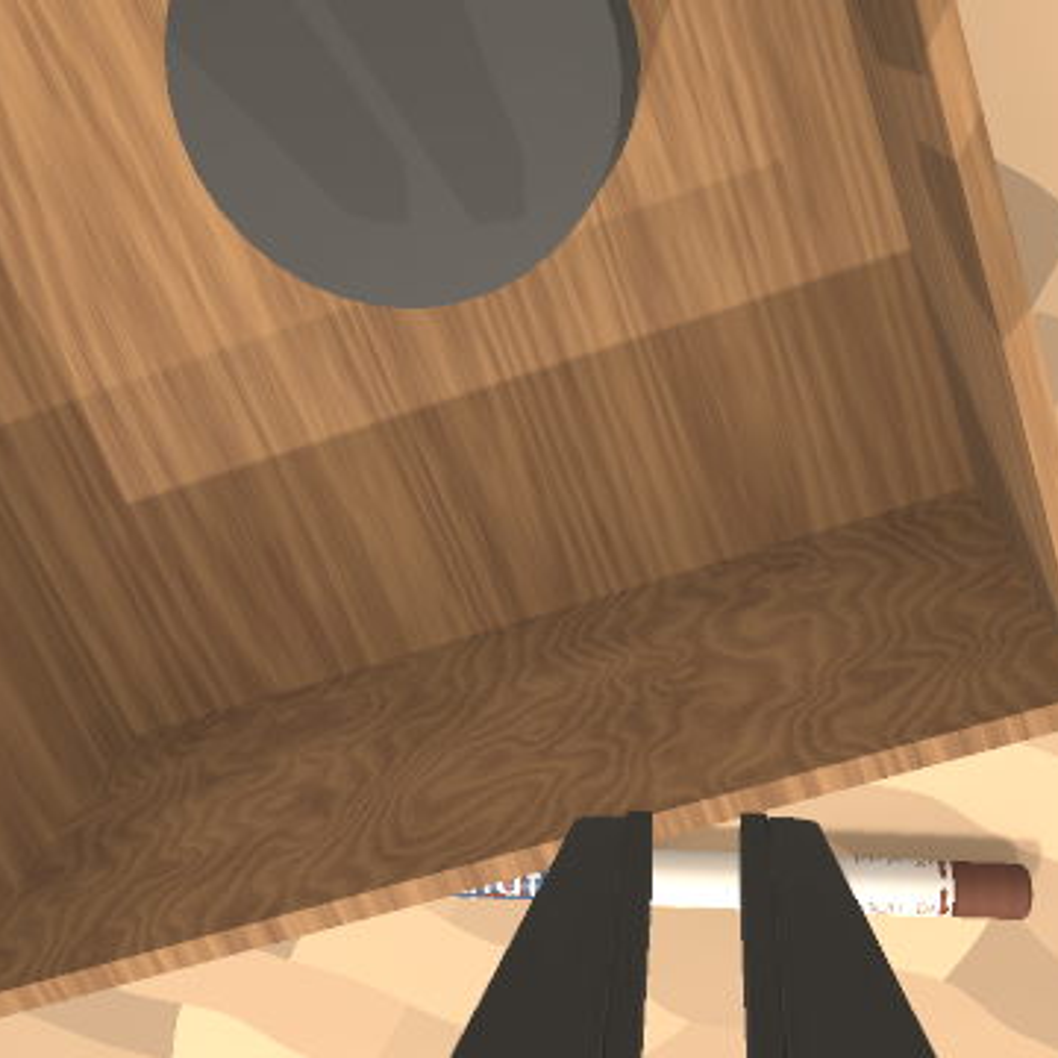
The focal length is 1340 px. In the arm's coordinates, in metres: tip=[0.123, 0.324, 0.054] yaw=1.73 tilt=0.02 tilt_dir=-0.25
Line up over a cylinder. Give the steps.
Cylinder: at (404, 133)
Going straight down, the gripper lands at: (704, 461)
Error right in the picture: about -0.037 m
Error up in the picture: about 0.056 m
Picture right, in the arm's axes = (cos(yaw), sin(yaw)) = (cos(1.73), sin(1.73)) = (-0.159, 0.987)
Picture up, in the arm's axes = (-sin(yaw), cos(yaw)) = (-0.987, -0.159)
Move = error right * picture right + error up * picture up = -0.037 * (-0.159, 0.987) + 0.056 * (-0.987, -0.159) = (-0.049, -0.045) m
New position = tip + move = (0.123, 0.324) + (-0.049, -0.045) = (0.074, 0.279) m
Length of the move = sqrt((-0.049)^2 + (-0.045)^2) = 0.067 m
Lined up before moving (within 0.02 m)? 0.067 >= 0.02, so no
